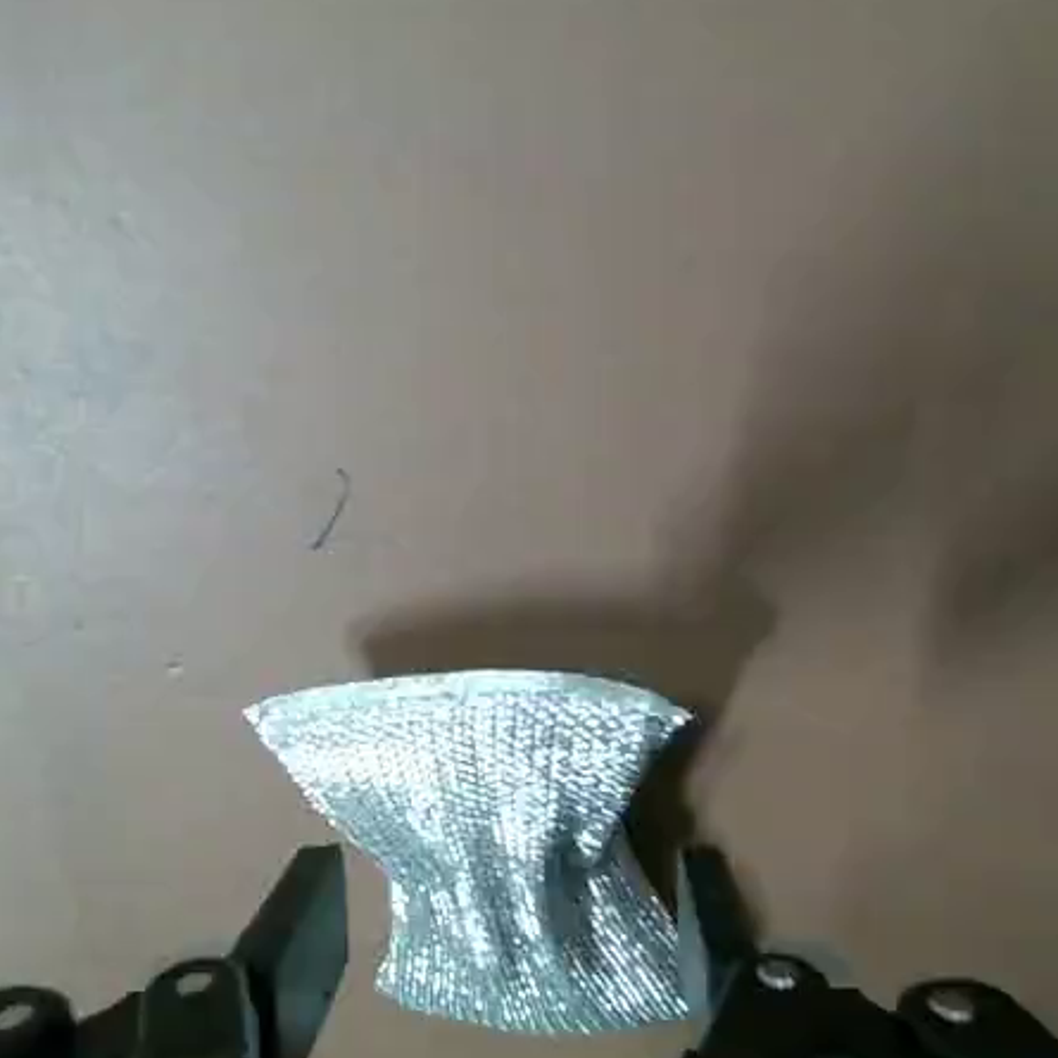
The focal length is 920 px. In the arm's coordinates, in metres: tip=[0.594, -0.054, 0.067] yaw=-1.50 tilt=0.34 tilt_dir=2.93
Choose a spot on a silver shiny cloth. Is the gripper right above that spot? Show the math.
Silver shiny cloth: at (486, 781)
Going straight down, the gripper lands at: (542, 748)
Offset right in the image ~ -0.013 m
Offset up in the image ~ -0.008 m
Image right, in the arm's axes = (cos(yaw), sin(yaw)) = (cos(-1.50), sin(-1.50)) = (0.071, -0.997)
Image up, in the arm's axes = (-sin(yaw), cos(yaw)) = (0.997, 0.071)
Move = offset right * image right + offset up * image up = -0.013 * (0.071, -0.997) + (-0.008) * (0.997, 0.071) = (-0.009, 0.012) m
New position = tip + move = (0.594, -0.054) + (-0.009, 0.012) = (0.585, -0.042) m
Length of the move = sqrt((-0.009)**2 + 0.012**2) = 0.015 m
Lined up (within 0.02 m)? 0.015 < 0.02, so yes
